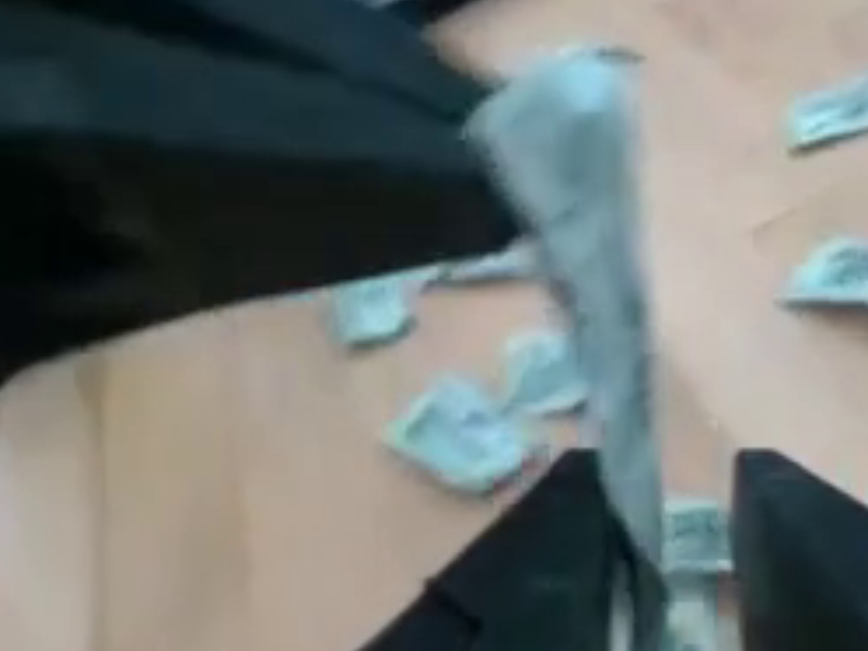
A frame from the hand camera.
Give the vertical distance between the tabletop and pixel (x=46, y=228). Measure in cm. Approx. 17.9 cm
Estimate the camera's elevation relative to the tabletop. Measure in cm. Approx. 22.1 cm
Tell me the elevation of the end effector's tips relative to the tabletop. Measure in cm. Approx. 14.2 cm
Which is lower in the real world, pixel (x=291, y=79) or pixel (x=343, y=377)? Pixel (x=343, y=377)
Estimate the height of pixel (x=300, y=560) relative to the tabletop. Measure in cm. Approx. 0.0 cm
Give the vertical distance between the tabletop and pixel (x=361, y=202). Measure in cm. Approx. 17.7 cm
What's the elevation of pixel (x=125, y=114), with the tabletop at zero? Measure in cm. Approx. 19.0 cm
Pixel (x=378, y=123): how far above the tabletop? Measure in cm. Approx. 18.3 cm
